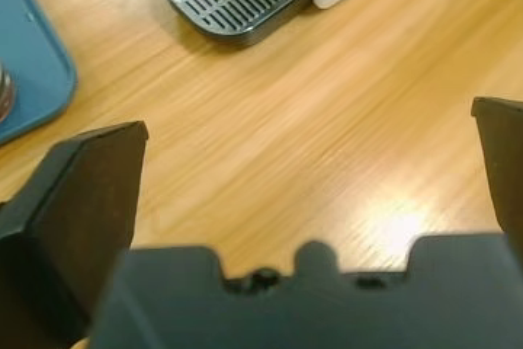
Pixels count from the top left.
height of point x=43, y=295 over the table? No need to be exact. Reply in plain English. Measured up from the table, point x=43, y=295 is at 197 mm.
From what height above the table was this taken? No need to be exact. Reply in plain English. The lens's height over the table is 286 mm.
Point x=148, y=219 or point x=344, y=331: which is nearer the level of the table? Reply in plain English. The one that's lower is point x=148, y=219.
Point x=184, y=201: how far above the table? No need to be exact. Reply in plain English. Measured up from the table, point x=184, y=201 is at 0 mm.
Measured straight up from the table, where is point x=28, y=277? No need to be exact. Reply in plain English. Point x=28, y=277 is 202 mm above the table.
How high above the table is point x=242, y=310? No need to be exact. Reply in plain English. Point x=242, y=310 is 232 mm above the table.
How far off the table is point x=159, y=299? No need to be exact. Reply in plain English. Point x=159, y=299 is 230 mm above the table.
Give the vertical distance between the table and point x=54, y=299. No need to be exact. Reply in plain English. Measured up from the table, point x=54, y=299 is at 196 mm.
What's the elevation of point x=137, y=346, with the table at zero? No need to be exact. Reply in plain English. Point x=137, y=346 is 233 mm above the table.
